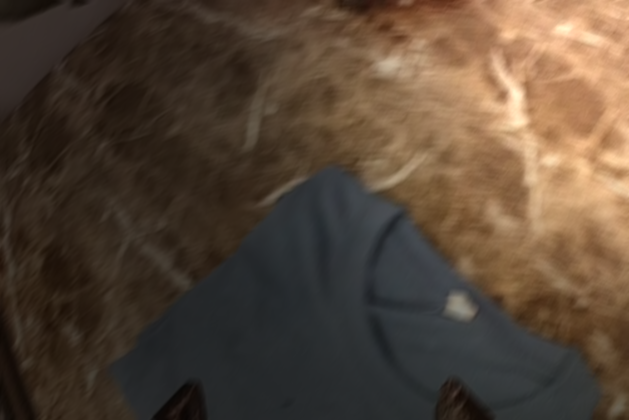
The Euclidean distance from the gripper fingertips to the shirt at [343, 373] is 16.2 centimeters.
